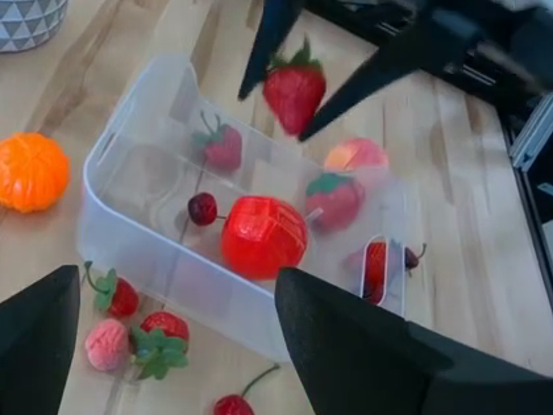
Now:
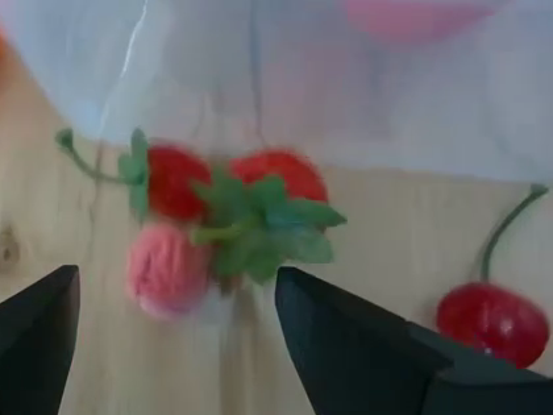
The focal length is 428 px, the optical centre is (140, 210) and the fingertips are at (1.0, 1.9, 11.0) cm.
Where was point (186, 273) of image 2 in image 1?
[118, 345]
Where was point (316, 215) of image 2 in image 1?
[181, 347]
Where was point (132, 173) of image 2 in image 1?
[103, 287]
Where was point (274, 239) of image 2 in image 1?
[163, 354]
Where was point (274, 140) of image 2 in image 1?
[172, 296]
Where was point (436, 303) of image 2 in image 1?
[217, 400]
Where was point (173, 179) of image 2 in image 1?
[122, 297]
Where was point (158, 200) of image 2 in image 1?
[114, 306]
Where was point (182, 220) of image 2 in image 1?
[124, 320]
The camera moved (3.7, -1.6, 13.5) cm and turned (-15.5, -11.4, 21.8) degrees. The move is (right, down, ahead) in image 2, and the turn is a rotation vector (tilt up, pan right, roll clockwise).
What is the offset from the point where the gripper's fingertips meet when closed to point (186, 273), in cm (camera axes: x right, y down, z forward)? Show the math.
Match in image 1: (118, 345)
Lens distortion: small
Corrected for the turn = (118, 345) rotated by (15.5, 11.4, -21.8) degrees = (230, 211)
Parallax in y = 211 - 273 = -62 px
Pixels from centre = 211 - 210 = 1 px
Depth = (focal length * move down - pixels from centre * move ahead) / parallax = (428 * (-1.6) - 1 * 13.5) / (-62) = (-684.8 - 13.5) / (-62) = -698.3 / (-62) = 11.3 cm
Right of the camera = (x - centre x) * depth / focal length = (186 - 140) * 11.3 / 428 = 1.2 cm
Down from the camera = (y - centre y) * depth / focal length = (273 - 210) * 11.3 / 428 = 1.7 cm
From the fingertips = (right, down, depth) - fingertips = (1.2, 1.7, 11.3) - (1.0, 1.9, 11.0) = (0.2, -0.2, 0.3) cm
Is that point where the fingertips would close? yes
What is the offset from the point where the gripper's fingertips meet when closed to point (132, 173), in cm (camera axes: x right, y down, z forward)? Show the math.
Match in image 1: (103, 287)
Lens distortion: small
Corrected for the turn = (103, 287) rotated by (15.5, 11.4, -21.8) degrees = (196, 165)
Parallax in x = 196 - 132 = 64 px
Pixels from centre = 196 - 140 = 56 px
Depth = (focal length * move right - pixels from centre * move ahead) / parallax = (428 * 3.7 - 56 * 13.5) / 64 = (1583.6 - 756) / 64 = 827.6 / 64 = 12.9 cm
Right of the camera = (x - centre x) * depth / focal length = (132 - 140) * 12.9 / 428 = -0.2 cm
Down from the camera = (y - centre y) * depth / focal length = (173 - 210) * 12.9 / 428 = -1.1 cm
From the fingertips = (right, down, depth) - fingertips = (-0.2, -1.1, 12.9) - (1.0, 1.9, 11.0) = (-1.2, -3.0, 1.9) cm
Is that point where the fingertips would close? no
